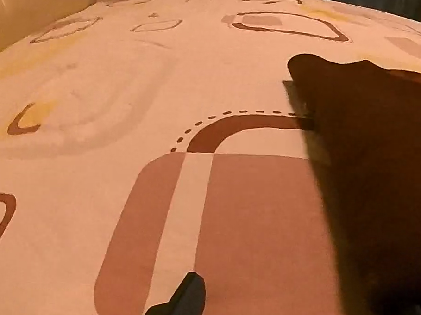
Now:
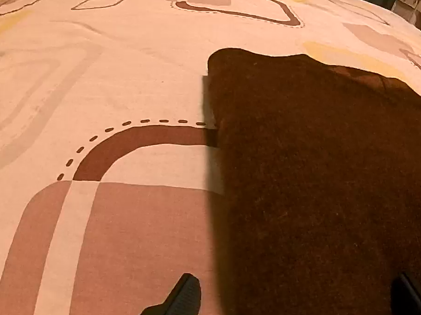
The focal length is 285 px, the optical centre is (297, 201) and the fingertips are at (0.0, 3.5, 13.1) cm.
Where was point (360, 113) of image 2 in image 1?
out of view
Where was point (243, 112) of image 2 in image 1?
[331, 101]
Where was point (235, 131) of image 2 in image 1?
[328, 114]
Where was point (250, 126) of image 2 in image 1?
[340, 111]
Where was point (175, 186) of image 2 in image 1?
[284, 156]
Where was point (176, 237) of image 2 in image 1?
[292, 189]
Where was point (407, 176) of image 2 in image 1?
out of view
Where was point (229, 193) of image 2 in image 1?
[331, 159]
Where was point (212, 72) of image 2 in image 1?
[296, 72]
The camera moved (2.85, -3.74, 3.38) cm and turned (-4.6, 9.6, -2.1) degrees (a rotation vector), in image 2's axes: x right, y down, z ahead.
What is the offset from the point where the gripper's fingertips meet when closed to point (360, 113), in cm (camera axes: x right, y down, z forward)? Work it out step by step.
Same point in image 1: out of view, so can't triangulate
Depth by eye ≈ 19.1 cm
Right of the camera ≈ 4.4 cm
Down from the camera ≈ -6.3 cm
From the fingertips = (right, down, depth) - fingertips = (4.4, -6.3, 19.1) - (0.0, 3.5, 13.1) = (4.4, -9.8, 6.0) cm
Between the fingers? no
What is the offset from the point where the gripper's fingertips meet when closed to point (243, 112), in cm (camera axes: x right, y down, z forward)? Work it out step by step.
Same point in image 1: (331, 101)
Lens distortion: too large to triangulate
Depth by eye ≈ 15.5 cm
Right of the camera ≈ -3.1 cm
Down from the camera ≈ -5.1 cm
From the fingertips = (right, down, depth) - fingertips = (-3.1, -5.1, 15.5) - (0.0, 3.5, 13.1) = (-3.1, -8.6, 2.4) cm
Between the fingers? no
